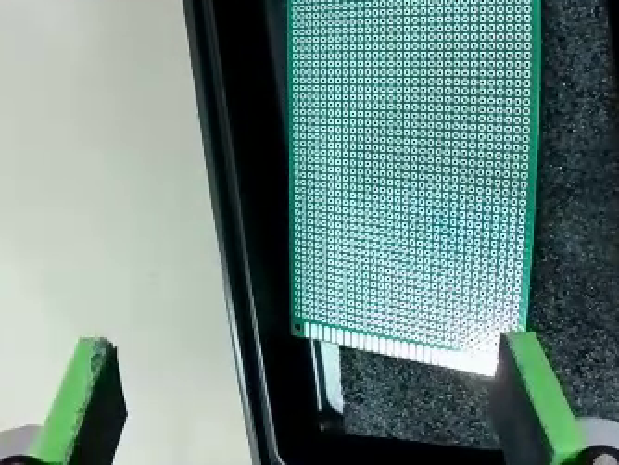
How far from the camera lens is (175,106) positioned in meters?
0.248

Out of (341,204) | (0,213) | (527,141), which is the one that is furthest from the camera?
(0,213)

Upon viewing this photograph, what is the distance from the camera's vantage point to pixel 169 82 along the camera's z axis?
0.247 meters

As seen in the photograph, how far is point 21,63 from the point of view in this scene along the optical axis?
286 millimetres

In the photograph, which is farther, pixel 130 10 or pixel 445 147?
pixel 130 10

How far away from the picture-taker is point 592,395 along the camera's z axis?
0.183 meters

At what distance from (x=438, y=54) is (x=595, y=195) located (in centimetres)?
6.0

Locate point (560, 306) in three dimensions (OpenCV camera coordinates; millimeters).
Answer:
(73, 22, 184)

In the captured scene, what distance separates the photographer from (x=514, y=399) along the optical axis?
0.397ft

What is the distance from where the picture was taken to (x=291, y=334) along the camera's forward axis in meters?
0.229

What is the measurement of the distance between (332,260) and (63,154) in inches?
5.59

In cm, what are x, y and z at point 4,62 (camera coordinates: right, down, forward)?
(-14.8, -8.0, 29.2)

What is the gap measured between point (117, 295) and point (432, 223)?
0.501 feet

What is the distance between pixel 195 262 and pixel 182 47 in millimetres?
83

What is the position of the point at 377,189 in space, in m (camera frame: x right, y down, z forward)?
(0.021, -0.013, 0.204)

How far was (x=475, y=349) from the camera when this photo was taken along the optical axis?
0.198 m

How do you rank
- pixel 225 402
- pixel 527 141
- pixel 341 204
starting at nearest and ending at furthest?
pixel 527 141 < pixel 341 204 < pixel 225 402

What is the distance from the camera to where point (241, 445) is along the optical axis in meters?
0.270

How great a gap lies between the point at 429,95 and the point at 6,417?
1.016 feet

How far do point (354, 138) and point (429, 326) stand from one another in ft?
0.206

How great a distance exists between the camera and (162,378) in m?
0.283

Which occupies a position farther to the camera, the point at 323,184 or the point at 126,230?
the point at 126,230

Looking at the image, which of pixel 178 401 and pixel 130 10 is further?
pixel 178 401
